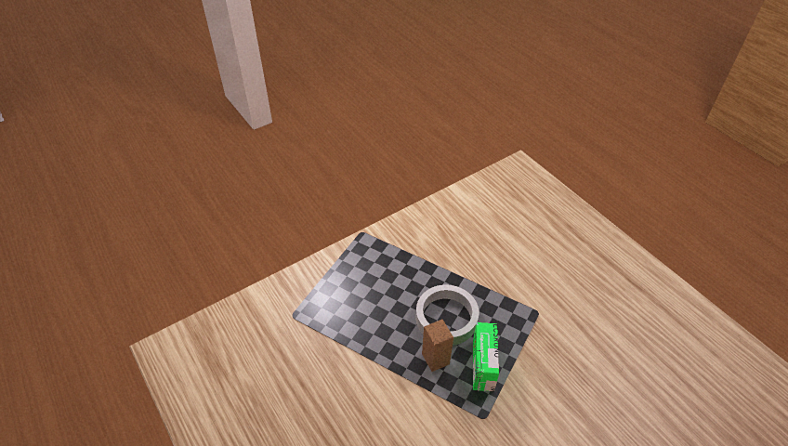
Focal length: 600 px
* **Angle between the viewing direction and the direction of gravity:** 42 deg
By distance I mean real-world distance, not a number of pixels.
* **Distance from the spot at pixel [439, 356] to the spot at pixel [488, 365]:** 2.8 inches
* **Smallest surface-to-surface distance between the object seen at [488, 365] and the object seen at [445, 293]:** 0.3 inches
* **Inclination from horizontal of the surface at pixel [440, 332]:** 0 deg
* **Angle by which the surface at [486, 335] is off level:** 0 deg
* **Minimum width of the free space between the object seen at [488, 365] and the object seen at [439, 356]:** 1.3 inches
